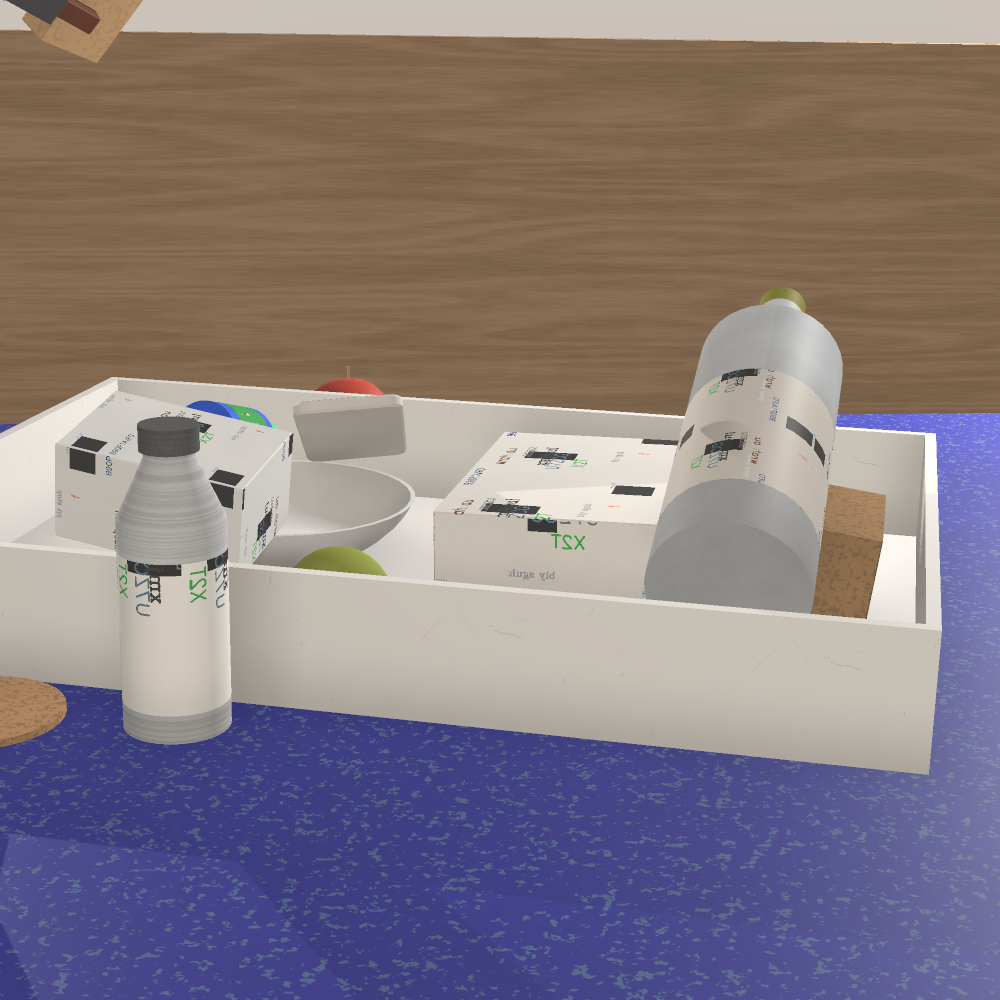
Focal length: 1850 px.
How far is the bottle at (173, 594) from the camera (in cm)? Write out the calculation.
Real size ≈ 16.3 cm
Edges: (167, 416), (178, 743)
Size in the image = sqrt((178 - 167)^2 + (743 - 416)^2) = 327 px
Depth = focal length * real size / size in the image = 1850 * 16.3 / 327 = 92.2 cm
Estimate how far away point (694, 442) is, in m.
1.02
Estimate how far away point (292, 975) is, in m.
0.72
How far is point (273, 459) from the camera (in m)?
1.08
